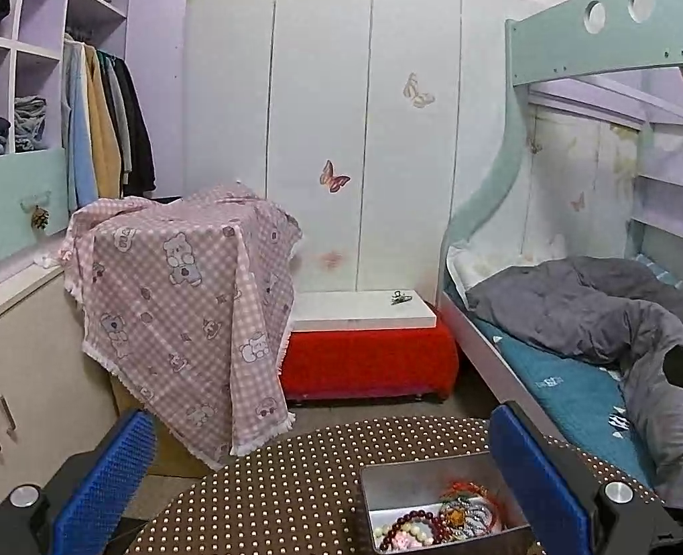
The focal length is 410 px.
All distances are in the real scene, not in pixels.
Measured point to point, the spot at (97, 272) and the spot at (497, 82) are 169.6 centimetres apart.
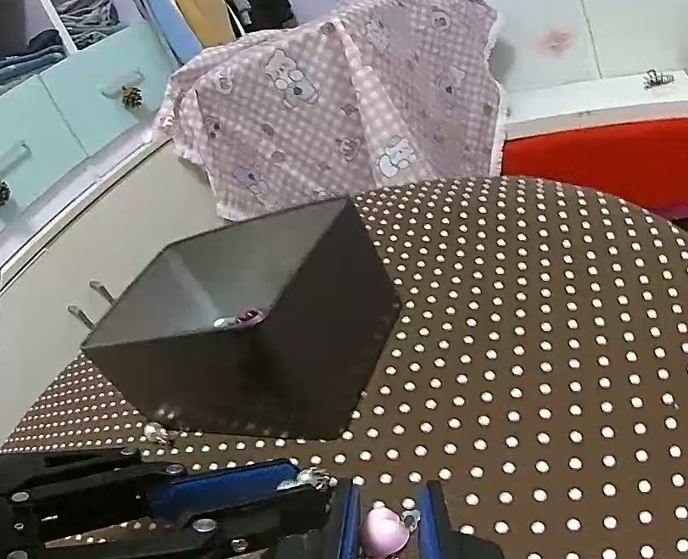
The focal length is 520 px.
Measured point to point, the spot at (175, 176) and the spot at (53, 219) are 29.1 centimetres apart.
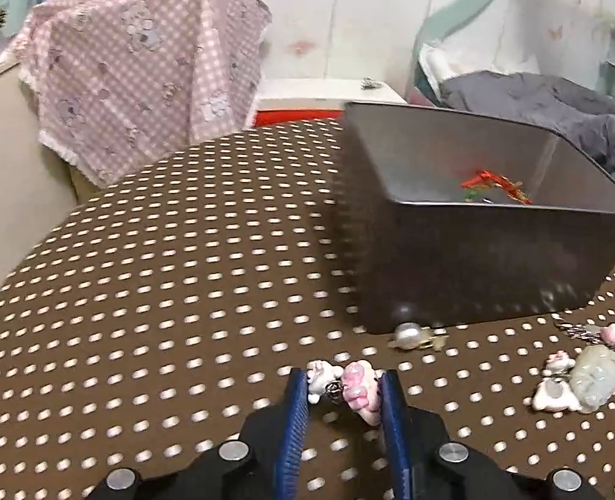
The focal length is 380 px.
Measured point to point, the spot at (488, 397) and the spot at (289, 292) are 10.0 centimetres apart.
